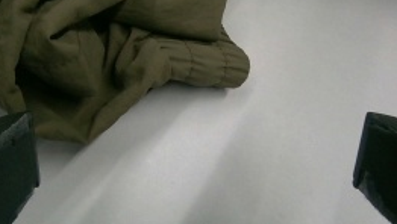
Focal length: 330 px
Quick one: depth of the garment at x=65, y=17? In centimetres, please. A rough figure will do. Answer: Around 10 cm.
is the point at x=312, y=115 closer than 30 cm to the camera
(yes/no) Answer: yes
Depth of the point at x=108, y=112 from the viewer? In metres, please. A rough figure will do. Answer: The point at x=108, y=112 sits about 0.12 m away.
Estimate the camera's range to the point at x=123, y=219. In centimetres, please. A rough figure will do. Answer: Approximately 13 cm.
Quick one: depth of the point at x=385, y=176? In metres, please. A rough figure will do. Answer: It's roughly 0.08 m from the lens.
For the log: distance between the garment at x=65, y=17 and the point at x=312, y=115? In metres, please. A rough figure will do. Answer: Approximately 0.13 m.
